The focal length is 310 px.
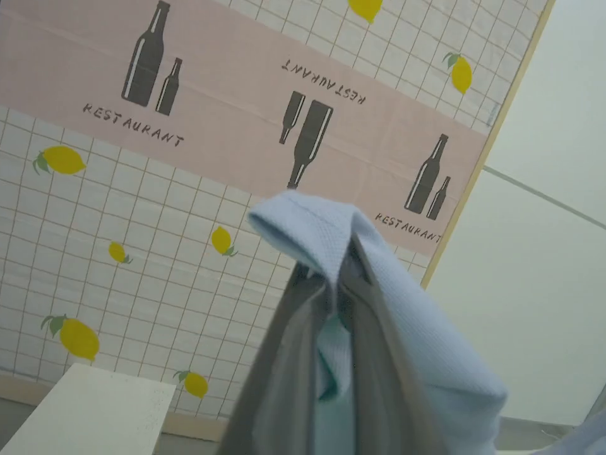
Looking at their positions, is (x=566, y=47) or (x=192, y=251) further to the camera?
(x=566, y=47)

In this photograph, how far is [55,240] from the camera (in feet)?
1.966

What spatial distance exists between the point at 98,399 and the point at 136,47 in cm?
66.5

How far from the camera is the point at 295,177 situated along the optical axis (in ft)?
2.044

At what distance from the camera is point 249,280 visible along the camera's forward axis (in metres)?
0.669

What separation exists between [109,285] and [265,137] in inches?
16.96

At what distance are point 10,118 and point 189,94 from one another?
309 millimetres

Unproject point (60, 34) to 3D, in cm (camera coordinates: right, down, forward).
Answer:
(-40.8, -32.4, 50.7)

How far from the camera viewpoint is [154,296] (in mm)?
653

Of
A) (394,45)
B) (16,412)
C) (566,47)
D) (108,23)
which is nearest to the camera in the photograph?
(108,23)

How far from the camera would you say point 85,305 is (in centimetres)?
64.1

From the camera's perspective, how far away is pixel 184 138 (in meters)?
0.578

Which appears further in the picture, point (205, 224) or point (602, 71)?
point (602, 71)

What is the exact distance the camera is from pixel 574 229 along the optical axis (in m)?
0.959

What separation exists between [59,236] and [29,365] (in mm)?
306

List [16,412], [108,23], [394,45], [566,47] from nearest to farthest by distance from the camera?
[108,23] < [394,45] < [16,412] < [566,47]

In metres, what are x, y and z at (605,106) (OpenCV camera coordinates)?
(0.946, -0.378, 0.867)

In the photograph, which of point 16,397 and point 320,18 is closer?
point 320,18

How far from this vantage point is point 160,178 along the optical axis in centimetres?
59.2

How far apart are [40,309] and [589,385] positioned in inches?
72.38

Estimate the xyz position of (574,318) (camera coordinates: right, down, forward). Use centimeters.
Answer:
(98.9, 33.5, 105.7)

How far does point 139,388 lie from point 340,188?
23.76 inches

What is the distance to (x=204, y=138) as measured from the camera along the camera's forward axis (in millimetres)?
582
